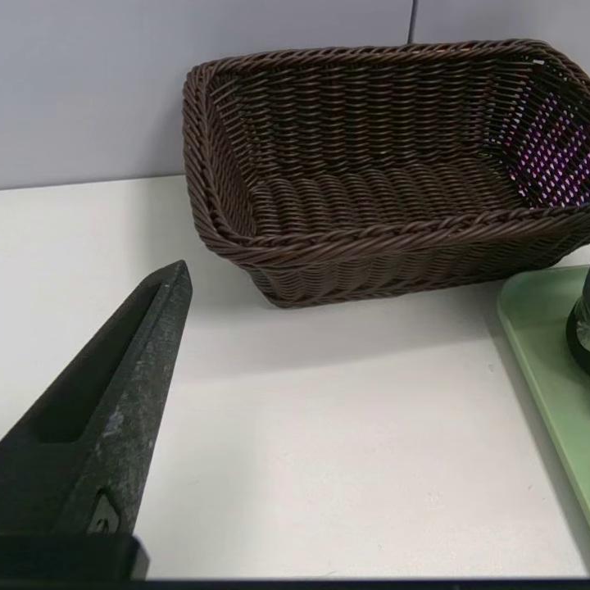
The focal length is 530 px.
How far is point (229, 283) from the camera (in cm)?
39.3
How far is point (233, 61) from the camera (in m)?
0.386
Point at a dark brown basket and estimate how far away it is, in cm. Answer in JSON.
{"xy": [405, 169], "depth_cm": 46.7}
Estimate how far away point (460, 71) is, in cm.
42.4
